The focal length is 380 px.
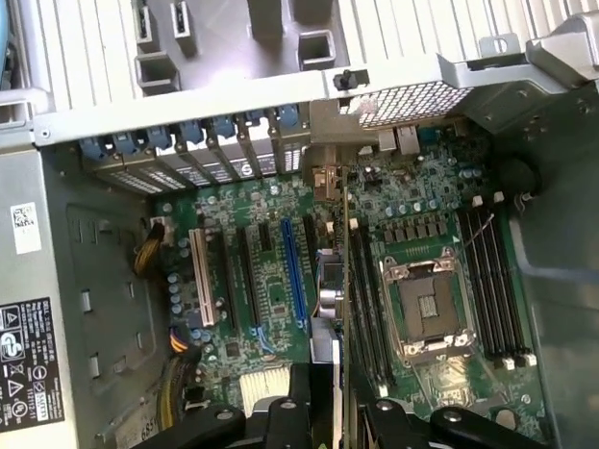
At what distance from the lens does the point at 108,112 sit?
7.87 inches

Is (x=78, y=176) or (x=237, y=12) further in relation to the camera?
(x=237, y=12)

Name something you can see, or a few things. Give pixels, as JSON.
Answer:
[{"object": "gpu", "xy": [345, 284]}]

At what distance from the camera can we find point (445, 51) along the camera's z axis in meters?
0.39

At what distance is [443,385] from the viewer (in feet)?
1.10

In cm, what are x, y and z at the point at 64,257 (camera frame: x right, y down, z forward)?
(-13.1, 1.8, 20.8)

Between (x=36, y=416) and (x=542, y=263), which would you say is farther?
(x=542, y=263)

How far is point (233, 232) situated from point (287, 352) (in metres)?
0.12

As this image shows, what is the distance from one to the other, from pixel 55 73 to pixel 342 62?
0.29 meters

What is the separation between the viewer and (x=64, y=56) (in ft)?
1.24

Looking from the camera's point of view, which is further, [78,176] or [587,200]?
[587,200]

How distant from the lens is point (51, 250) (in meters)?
0.20

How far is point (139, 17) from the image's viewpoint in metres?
0.35

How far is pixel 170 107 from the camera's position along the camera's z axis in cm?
20.1

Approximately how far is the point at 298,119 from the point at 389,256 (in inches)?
6.52

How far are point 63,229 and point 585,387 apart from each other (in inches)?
15.06

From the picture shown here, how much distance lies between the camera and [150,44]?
358mm

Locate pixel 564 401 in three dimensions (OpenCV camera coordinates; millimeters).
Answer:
(223, 149, 314)
